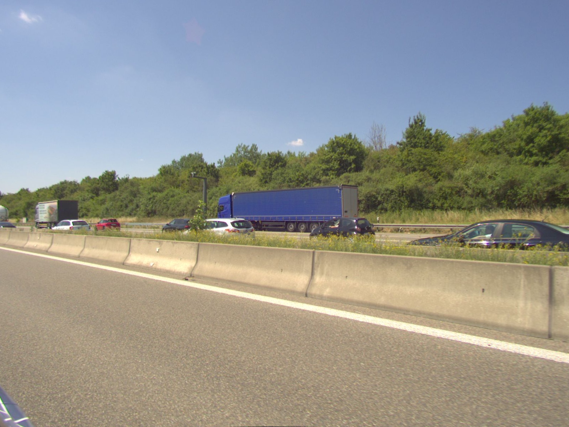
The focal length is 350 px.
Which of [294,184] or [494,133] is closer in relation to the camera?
[494,133]

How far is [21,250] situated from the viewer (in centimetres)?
1666

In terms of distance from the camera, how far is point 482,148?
39202 mm

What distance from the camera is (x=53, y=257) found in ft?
44.5

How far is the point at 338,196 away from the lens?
96.3ft

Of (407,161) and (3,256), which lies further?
(407,161)

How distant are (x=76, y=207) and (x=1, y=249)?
113 feet

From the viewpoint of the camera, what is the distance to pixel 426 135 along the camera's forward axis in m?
40.9

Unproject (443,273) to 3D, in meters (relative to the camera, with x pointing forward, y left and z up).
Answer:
(5.12, -2.26, -0.83)

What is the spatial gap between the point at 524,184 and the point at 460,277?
3067 centimetres

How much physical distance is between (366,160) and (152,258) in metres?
40.0

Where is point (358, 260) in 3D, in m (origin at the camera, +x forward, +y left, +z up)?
(5.98, -1.24, -0.77)

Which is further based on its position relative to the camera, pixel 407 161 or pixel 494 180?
pixel 407 161

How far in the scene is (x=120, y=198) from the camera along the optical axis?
72317 millimetres

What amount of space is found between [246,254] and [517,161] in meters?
36.1

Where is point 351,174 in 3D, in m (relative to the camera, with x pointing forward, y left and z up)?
(44.78, -8.38, 4.81)

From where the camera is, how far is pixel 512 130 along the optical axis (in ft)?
123

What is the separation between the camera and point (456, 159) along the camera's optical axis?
3939 cm

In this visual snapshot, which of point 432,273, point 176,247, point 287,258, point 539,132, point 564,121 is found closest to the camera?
point 432,273

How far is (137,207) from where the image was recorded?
71.1 metres

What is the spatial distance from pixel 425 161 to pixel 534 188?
1099cm

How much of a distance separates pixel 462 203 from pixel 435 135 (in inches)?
421

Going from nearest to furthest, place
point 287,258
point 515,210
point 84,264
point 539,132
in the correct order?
point 287,258
point 84,264
point 515,210
point 539,132
